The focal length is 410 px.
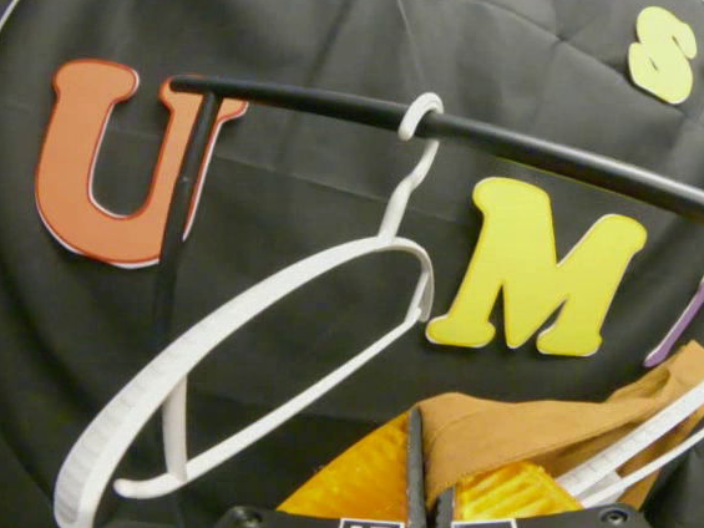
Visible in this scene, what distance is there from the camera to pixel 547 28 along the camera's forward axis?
0.436 metres

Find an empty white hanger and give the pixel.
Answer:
(237, 344)

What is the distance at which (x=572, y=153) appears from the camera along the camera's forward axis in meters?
0.147

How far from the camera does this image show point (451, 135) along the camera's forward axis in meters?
0.173

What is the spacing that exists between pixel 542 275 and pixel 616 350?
0.909 ft

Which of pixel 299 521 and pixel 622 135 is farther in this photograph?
pixel 622 135

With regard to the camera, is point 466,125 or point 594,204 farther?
point 594,204

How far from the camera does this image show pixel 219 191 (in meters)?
0.462

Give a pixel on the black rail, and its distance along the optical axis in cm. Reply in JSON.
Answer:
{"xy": [512, 145], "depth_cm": 15.9}

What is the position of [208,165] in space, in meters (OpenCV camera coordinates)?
(-0.179, -0.131, 0.452)

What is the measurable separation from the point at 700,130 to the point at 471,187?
52.2cm

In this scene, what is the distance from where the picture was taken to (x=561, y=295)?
0.524 meters

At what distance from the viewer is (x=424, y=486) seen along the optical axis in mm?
90

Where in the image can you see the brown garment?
(536, 440)

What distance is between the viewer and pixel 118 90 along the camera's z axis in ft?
1.322

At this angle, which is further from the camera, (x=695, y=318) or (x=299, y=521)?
(x=695, y=318)

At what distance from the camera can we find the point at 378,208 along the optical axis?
0.487m

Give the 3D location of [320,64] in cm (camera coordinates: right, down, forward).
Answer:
(-5.0, -27.8, 43.8)

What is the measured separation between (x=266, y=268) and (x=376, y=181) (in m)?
0.184

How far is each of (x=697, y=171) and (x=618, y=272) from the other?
12.02 inches
